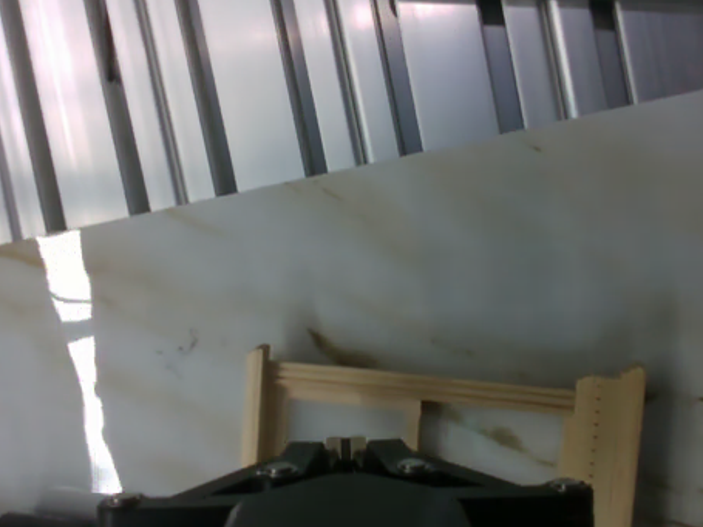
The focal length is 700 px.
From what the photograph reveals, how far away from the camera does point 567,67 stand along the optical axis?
267mm

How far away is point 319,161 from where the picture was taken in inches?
11.35

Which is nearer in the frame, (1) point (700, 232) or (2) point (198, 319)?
(1) point (700, 232)

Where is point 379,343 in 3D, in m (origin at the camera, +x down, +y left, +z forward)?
(0.033, -0.011, 0.286)

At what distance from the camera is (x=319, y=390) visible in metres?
0.28

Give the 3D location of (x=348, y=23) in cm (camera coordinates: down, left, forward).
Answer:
(-9.7, 0.1, 28.2)

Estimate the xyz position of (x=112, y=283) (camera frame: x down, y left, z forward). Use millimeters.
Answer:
(9, 105, 307)

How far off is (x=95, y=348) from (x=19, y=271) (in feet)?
0.16

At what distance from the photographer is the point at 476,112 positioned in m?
0.27

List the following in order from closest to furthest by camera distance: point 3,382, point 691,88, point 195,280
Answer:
point 691,88 < point 195,280 < point 3,382

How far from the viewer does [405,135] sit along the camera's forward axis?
11.18 inches

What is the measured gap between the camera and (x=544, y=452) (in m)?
0.27

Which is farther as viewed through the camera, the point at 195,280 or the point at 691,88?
the point at 195,280

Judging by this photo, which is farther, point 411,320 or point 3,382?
point 3,382

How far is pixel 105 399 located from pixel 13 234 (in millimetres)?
85

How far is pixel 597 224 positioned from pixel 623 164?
0.02 metres

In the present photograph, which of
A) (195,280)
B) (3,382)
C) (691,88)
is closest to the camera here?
(691,88)

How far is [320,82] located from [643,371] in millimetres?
165

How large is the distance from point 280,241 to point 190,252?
40mm

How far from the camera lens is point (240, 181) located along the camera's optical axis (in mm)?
295

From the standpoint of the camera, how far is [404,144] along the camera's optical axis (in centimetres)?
28.4

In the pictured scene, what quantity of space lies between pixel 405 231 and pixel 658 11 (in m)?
0.12

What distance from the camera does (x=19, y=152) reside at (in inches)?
12.31
